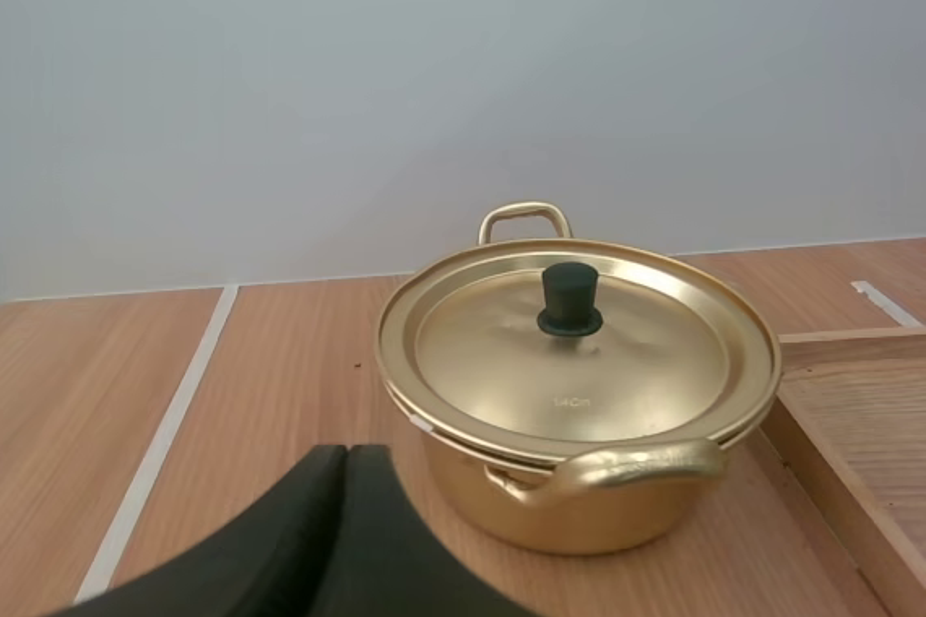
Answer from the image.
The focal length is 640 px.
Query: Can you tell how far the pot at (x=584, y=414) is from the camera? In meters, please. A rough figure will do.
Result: It's about 0.23 meters away.
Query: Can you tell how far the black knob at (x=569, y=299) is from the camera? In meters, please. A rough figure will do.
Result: It's about 0.26 meters away.
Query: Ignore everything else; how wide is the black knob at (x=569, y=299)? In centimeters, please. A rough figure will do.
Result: It measures about 2 centimeters.
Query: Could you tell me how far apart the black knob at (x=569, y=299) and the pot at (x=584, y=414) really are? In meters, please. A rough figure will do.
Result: Roughly 0.05 meters in a straight line.
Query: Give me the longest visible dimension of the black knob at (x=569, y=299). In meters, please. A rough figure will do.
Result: It's about 0.03 meters long.
